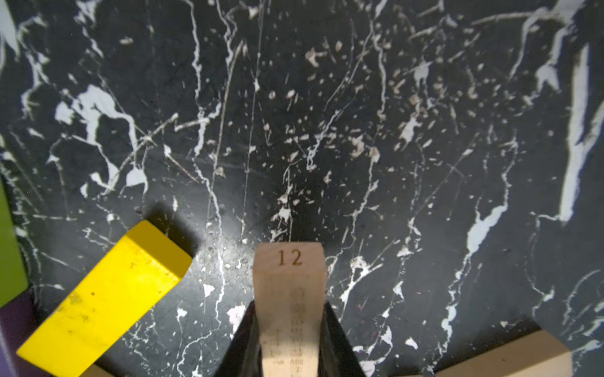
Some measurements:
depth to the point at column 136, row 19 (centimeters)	7.8
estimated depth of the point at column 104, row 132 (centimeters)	8.8
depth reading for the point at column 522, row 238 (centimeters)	11.7
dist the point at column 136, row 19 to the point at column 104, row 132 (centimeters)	4.3
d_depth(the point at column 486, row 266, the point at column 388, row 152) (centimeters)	2.3
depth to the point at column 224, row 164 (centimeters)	9.5
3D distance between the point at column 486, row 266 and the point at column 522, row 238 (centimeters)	2.3
